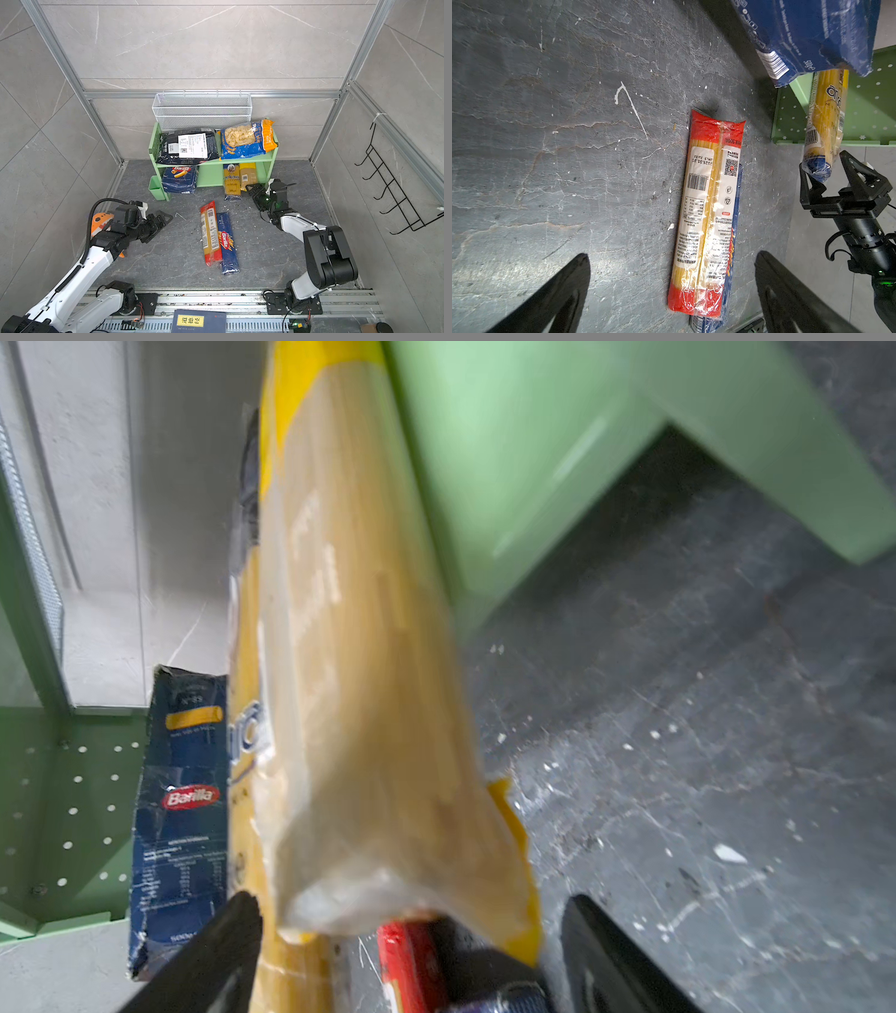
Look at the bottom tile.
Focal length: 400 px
In the pointing direction, the distance still to close between the jaws and the pale yellow pack near x=358, y=669 is 0.6 cm.
The planar move that aligns the end effector with the pale yellow pack near x=358, y=669 is 0.9 cm to the left and 5.6 cm up.
